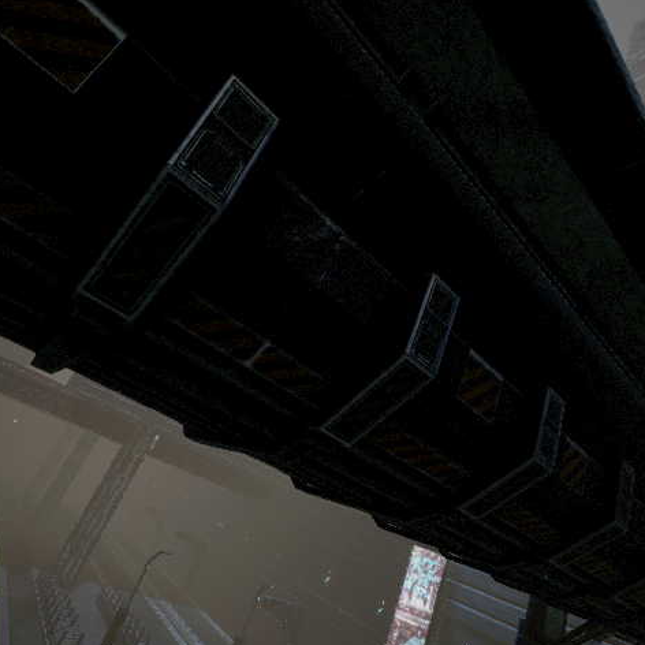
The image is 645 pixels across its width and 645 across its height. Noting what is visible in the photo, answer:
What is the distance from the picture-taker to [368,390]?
227 centimetres

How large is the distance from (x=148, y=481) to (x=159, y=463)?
3202 millimetres

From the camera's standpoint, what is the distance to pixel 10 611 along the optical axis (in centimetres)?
2617

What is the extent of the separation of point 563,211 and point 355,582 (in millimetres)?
30763

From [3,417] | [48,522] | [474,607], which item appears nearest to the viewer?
[474,607]

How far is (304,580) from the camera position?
1236 inches

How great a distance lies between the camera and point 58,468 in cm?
7975

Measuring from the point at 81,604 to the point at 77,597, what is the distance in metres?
1.19

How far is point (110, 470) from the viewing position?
115ft

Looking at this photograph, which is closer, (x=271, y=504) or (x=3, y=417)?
(x=271, y=504)

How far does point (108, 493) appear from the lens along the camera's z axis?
107 feet

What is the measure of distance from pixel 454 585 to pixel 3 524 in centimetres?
4251

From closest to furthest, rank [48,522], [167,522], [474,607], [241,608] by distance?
[474,607] < [241,608] < [48,522] < [167,522]

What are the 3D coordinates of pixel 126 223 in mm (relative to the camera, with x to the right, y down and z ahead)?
(-728, -362, 1690)

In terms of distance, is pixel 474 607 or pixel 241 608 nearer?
pixel 474 607

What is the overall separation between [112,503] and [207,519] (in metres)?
16.9

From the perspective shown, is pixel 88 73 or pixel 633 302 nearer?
pixel 88 73

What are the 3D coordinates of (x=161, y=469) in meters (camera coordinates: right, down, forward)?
(-23.77, 22.08, 65.07)

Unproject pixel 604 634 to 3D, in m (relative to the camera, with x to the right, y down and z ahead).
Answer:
(5.25, 5.81, 7.58)

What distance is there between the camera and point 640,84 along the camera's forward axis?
55.4 metres

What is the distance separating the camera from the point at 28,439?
256ft

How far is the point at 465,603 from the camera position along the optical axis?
21.7 metres

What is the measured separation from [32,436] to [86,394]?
60.0 m
